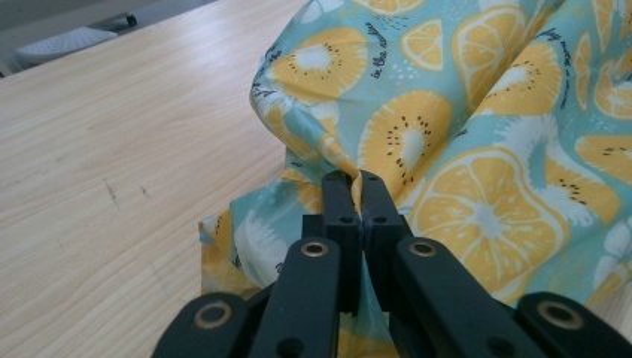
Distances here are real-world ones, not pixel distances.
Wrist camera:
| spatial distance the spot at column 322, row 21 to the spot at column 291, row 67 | 3 cm. |
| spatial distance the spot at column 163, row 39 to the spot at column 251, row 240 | 42 cm. |
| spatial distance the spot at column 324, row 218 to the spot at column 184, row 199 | 19 cm. |
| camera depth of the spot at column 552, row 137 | 17 cm. |
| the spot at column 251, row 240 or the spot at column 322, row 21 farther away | The spot at column 322, row 21. |
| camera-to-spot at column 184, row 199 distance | 25 cm. |
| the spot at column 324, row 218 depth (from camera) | 8 cm. |
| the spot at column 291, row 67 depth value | 16 cm. |
